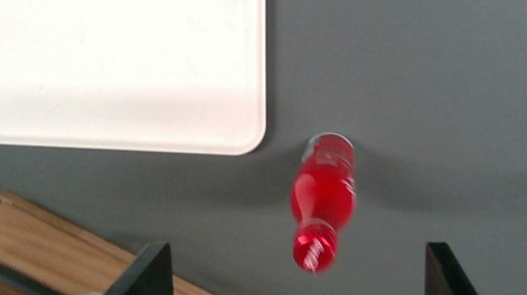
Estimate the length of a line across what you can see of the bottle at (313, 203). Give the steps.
True size ≈ 4.7 cm
Edge pixels: (291, 203), (354, 203)
Size in pixels = 354 − 291 = 63 px
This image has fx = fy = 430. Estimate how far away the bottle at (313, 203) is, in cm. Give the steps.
Distance from the camera = focal length × true size ÷ size in pixels = 430 × 4.7 ÷ 63 = 32.1 cm
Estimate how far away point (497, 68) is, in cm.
42.1
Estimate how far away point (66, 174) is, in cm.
46.3
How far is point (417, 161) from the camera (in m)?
0.44
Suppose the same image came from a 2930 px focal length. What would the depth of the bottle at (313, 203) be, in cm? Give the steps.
Distance from the camera = focal length × true size ÷ size in pixels = 2930 × 4.7 ÷ 63 = 218.6 cm
